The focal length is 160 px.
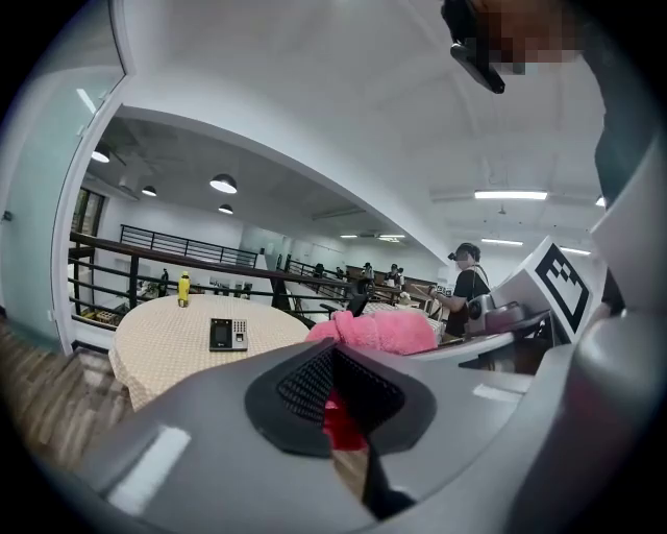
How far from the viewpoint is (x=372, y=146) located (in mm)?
2503

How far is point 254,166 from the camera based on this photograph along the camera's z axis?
4.316 m

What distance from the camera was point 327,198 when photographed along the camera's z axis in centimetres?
609.5

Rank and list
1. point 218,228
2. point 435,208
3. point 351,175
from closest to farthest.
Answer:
point 351,175 → point 435,208 → point 218,228

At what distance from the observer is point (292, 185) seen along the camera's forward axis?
17.594ft

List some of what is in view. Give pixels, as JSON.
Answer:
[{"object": "yellow bottle", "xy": [184, 289]}, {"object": "round table", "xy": [168, 349]}, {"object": "cloth", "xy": [380, 333]}]

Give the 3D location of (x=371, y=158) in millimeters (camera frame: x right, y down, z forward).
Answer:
(666, -1942, 2507)

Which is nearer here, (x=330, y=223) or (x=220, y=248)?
(x=220, y=248)

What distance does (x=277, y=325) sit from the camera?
0.970 metres

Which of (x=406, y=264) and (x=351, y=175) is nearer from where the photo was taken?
(x=351, y=175)

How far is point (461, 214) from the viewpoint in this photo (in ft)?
14.665

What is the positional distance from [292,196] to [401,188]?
471.4 centimetres

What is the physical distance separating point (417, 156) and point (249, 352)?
14.225 ft

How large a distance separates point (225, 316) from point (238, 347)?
1.253 feet

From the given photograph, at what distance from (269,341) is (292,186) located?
231.88 inches

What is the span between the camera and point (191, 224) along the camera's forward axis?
17.040 ft

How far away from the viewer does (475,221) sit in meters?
4.561

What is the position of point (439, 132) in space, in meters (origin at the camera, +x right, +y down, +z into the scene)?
(1.978, -2.503, 2.131)
